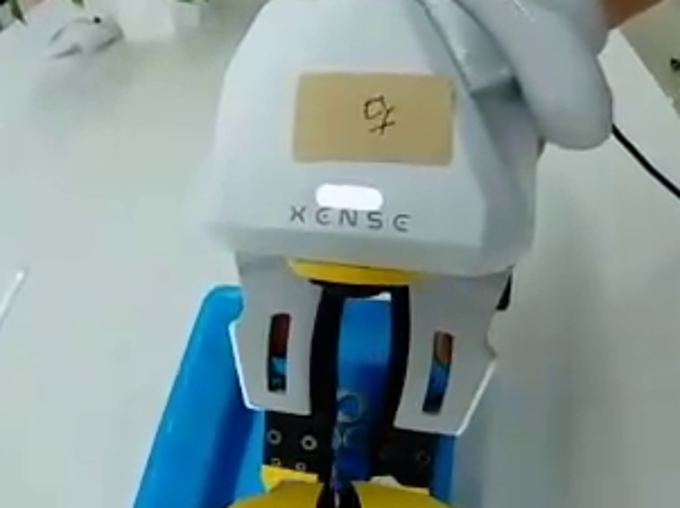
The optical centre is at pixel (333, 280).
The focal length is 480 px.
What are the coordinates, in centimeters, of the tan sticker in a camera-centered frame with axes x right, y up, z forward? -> 0.3, 2.4, 7.3
